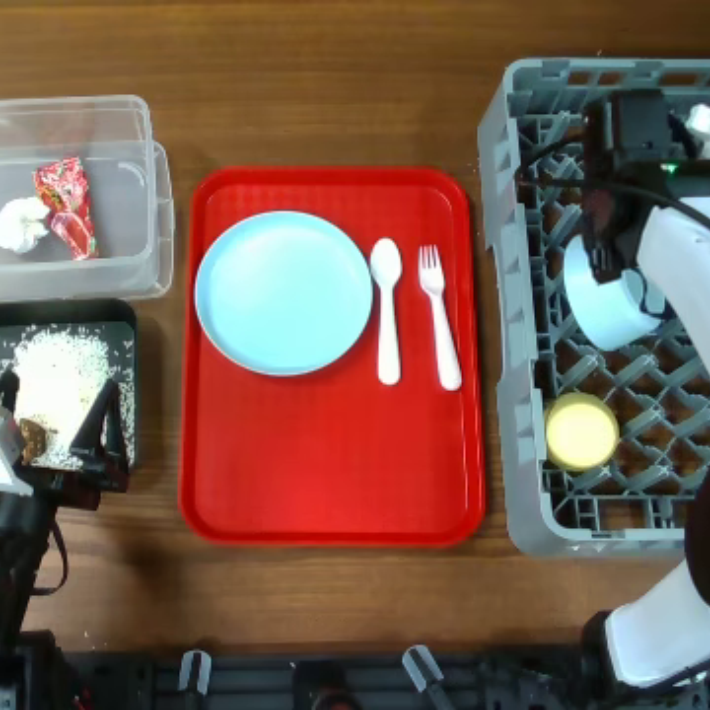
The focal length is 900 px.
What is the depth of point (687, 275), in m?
0.56
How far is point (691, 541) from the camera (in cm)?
51.3
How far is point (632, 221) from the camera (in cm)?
61.9
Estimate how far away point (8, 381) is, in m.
0.76
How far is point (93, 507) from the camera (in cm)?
71.1
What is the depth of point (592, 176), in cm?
70.0
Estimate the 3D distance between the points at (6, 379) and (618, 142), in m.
0.52
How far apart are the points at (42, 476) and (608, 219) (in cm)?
45.0
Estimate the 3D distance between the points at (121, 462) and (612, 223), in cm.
40.9
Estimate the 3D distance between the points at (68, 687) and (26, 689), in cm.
10.1
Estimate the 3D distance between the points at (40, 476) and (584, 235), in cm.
46.4
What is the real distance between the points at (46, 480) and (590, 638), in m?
0.45
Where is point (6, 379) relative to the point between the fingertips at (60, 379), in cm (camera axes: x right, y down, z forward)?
-4.7, 0.0, 0.9
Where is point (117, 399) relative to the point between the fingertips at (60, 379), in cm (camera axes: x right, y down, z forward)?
5.0, 1.6, -1.6
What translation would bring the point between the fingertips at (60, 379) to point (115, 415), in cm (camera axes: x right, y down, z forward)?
5.0, 2.8, -2.1
